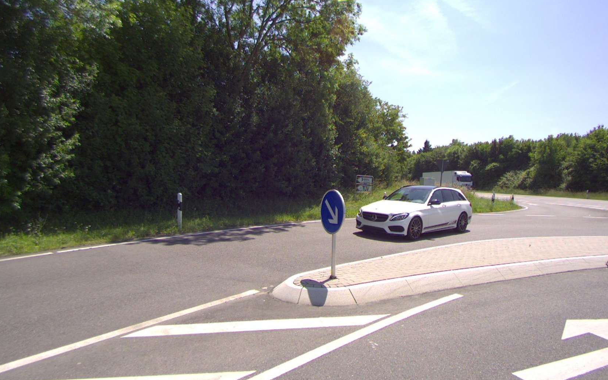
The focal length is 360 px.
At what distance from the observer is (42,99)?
328 inches

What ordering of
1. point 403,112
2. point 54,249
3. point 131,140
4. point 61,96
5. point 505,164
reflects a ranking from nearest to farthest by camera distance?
1. point 54,249
2. point 61,96
3. point 131,140
4. point 403,112
5. point 505,164

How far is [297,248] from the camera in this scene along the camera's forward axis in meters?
7.97

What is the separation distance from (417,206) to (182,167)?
8.42 metres

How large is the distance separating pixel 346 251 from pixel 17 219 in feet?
28.5

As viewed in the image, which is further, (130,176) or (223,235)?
(130,176)

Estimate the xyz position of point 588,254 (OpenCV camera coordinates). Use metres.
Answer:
(5.69, 1.25, 7.41)

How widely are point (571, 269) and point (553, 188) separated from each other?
6243 cm

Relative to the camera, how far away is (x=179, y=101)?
13.2 metres

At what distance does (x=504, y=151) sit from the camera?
80.0 metres

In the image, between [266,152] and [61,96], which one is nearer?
[61,96]

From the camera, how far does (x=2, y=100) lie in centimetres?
958

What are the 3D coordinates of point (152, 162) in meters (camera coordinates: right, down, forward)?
(-5.24, -0.93, 12.33)

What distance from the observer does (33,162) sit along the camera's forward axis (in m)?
9.26

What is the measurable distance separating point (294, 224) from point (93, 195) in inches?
246

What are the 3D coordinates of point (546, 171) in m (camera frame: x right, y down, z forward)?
(41.81, -3.07, 63.56)

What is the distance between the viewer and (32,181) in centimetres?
917

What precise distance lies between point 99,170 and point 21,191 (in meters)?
2.49

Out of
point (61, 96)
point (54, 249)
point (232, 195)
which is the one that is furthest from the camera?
point (232, 195)

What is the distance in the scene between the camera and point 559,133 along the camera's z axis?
227ft

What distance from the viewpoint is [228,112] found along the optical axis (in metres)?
14.8

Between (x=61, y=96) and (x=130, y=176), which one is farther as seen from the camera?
(x=130, y=176)

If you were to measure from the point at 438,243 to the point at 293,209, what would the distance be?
27.3 feet
